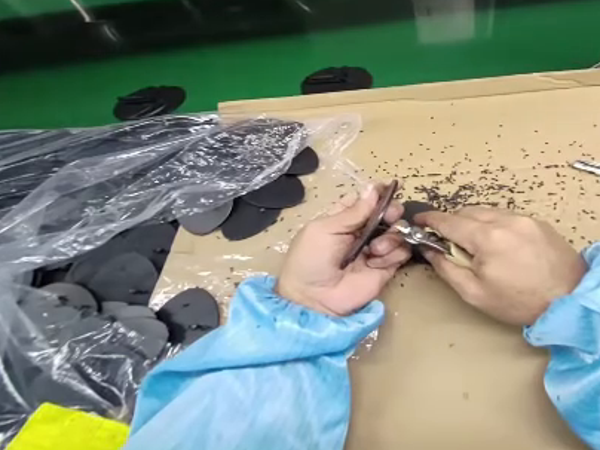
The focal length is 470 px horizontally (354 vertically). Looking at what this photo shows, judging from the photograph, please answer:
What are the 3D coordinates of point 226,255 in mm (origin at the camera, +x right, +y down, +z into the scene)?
(-59, 31, 441)

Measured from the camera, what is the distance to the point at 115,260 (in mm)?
448

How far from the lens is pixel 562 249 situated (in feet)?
0.892

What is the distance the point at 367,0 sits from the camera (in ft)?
4.099

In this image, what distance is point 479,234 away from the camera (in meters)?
0.277

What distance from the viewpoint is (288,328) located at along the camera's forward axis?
288mm

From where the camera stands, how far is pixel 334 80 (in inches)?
20.78

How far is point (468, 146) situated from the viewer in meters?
0.413

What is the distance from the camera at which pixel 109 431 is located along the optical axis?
0.367 metres

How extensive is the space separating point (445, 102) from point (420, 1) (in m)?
1.009

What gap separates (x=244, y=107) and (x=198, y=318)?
28.3 cm

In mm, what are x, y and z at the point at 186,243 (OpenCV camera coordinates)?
(-95, 17, 455)

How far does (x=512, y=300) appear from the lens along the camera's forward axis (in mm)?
273

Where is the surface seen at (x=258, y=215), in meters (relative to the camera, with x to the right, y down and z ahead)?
(-0.035, -0.013, 0.450)
